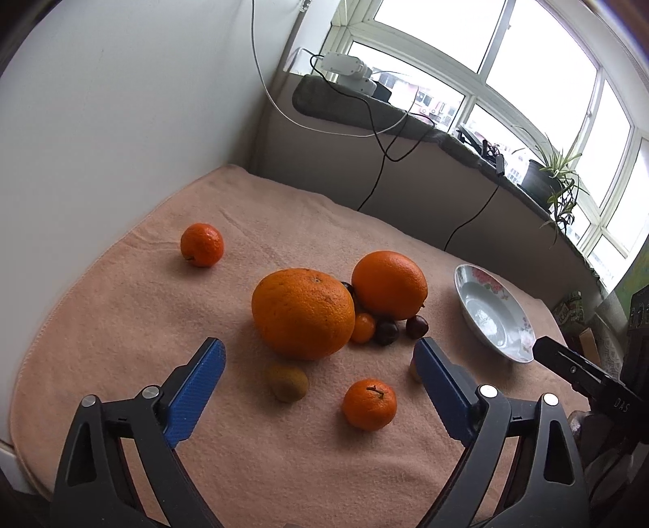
Tell me the distance from the camera to the spot at 483,234.
=> About 52.6 cm.
Tell me the distance from the camera to the little stemmed mandarin at 369,404.
=> About 13.7 cm.
Tell me the distance from the camera to the spot at 504,193.
=> About 45.9 cm.
Tell me the distance from the camera to the peach-coloured towel at 122,325.
=> About 13.5 cm.
Tell me the distance from the camera to the big round orange at 303,313.
=> About 14.8 cm.
Tell me the distance from the camera to the small brown kiwi-like fruit at 287,382.
=> About 14.0 cm.
From where this photo was taken, how far away is the spot at 230,157?
=> About 39.0 cm.
The spot at 128,127 is how far from the camera?
=> About 13.0 cm.
